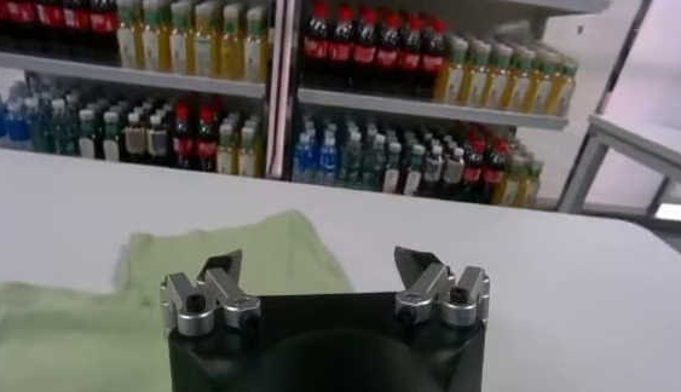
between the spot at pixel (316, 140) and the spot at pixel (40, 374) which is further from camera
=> The spot at pixel (316, 140)
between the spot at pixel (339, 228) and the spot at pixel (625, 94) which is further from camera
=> The spot at pixel (625, 94)
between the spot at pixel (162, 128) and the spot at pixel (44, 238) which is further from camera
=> The spot at pixel (162, 128)
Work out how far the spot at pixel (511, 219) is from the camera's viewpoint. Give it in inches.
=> Around 18.3 in
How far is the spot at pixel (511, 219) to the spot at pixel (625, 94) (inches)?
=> Around 79.9 in
